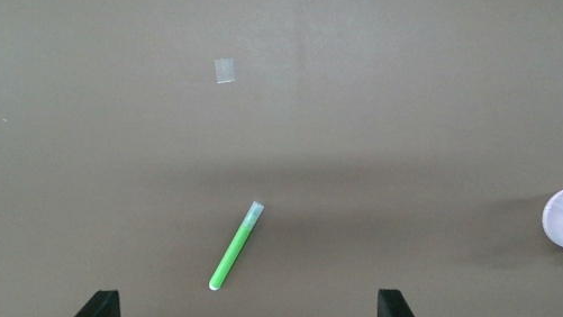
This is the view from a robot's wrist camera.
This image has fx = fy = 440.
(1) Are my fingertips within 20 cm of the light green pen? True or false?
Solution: false
